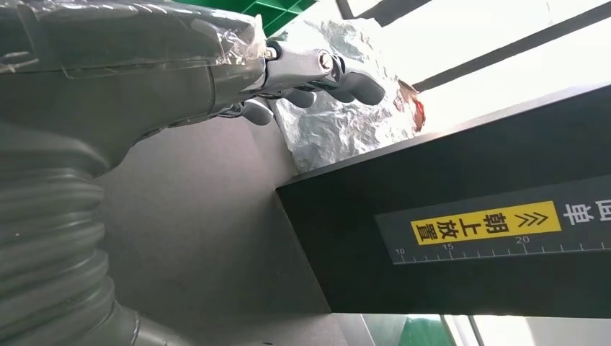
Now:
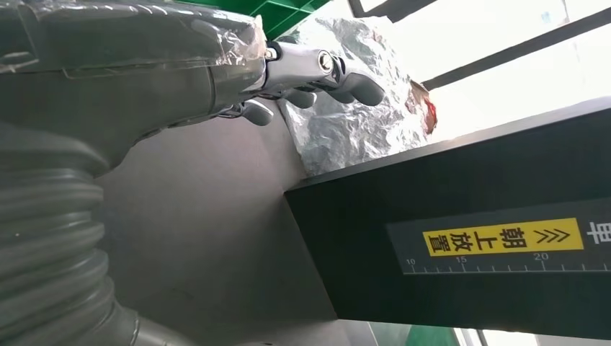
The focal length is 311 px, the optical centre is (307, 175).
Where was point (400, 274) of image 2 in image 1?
[390, 264]
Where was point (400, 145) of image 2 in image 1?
[389, 142]
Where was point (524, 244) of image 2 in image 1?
[507, 229]
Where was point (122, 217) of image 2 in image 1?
[116, 210]
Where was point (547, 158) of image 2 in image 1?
[524, 144]
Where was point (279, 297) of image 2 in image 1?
[273, 290]
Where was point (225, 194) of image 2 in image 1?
[218, 189]
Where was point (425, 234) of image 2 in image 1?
[413, 224]
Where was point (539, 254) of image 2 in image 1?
[520, 237]
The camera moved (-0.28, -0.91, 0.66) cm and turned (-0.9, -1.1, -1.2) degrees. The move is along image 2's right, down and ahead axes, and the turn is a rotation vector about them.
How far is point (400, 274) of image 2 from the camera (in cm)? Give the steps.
In image 1: (390, 264)
Lens distortion: small
Without the rotation = (390, 264) rotated by (0.9, 1.1, 1.2) degrees = (394, 261)
Shift in y = 261 - 274 = -13 px
Pixels from centre = 261 - 175 = 86 px
Depth = (focal length · move down - pixels from centre · move ahead) / shift = (311 · (-0.91) - 86 · 0.66) / (-13) = (-283.01 - 56.76) / (-13) = -339.77 / (-13) = 26.1 cm
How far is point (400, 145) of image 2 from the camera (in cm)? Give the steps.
In image 1: (389, 142)
Lens distortion: small
Without the rotation = (389, 142) rotated by (0.9, 1.1, 1.2) degrees = (396, 139)
Shift in y = 139 - 145 = -6 px, too small to triangulate
Estimated depth ≈ 41.2 cm
